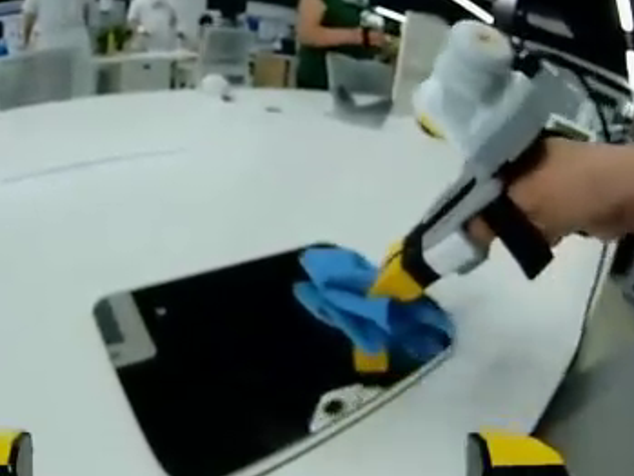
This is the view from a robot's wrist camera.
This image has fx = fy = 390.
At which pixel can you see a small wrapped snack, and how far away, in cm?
No small wrapped snack in view, so I can't say.
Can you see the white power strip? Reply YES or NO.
NO
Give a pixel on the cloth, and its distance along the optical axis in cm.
(355, 302), 28.4 centimetres
